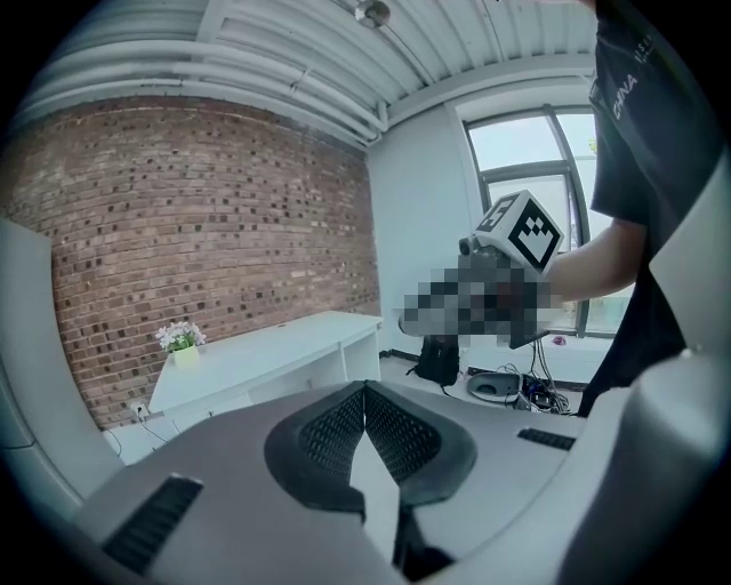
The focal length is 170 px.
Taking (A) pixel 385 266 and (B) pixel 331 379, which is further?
(A) pixel 385 266

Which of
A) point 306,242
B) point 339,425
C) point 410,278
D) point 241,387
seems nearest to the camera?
point 339,425

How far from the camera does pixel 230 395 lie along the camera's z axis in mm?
478

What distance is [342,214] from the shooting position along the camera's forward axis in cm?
163.7

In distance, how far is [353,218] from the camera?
174.9 cm

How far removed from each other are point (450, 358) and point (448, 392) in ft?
1.000

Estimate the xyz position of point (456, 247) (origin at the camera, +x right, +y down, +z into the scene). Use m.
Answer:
(0.850, -0.437, 1.471)

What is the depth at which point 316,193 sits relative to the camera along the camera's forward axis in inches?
55.40

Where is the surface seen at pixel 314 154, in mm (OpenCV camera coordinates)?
(-476, -1328, 1349)

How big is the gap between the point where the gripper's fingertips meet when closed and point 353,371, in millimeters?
1391

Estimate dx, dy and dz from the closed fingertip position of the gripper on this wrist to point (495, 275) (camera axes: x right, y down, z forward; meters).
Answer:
(0.115, -0.071, 0.030)

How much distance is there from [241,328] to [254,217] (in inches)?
30.63

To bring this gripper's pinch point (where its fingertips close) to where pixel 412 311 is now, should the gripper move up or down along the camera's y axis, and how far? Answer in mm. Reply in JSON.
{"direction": "up", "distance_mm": 35}

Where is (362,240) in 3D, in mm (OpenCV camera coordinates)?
(-24, -595, 1860)

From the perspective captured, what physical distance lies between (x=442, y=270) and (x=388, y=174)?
4.136 feet

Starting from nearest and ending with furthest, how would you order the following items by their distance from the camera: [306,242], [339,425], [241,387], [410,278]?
[339,425], [241,387], [306,242], [410,278]

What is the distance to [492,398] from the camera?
103.5cm

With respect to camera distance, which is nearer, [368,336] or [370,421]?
[370,421]

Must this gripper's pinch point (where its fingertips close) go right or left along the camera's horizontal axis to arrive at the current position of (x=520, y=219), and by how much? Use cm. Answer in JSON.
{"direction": "right", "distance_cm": 12.3}

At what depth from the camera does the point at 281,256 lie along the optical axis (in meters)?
1.220

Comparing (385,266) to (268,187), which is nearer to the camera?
(268,187)

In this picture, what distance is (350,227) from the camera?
5.655ft

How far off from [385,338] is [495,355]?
1.241 meters

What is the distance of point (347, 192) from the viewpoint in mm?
1673

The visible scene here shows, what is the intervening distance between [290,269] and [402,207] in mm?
1322

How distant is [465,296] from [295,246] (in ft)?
4.512

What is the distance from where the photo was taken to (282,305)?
1.240 meters
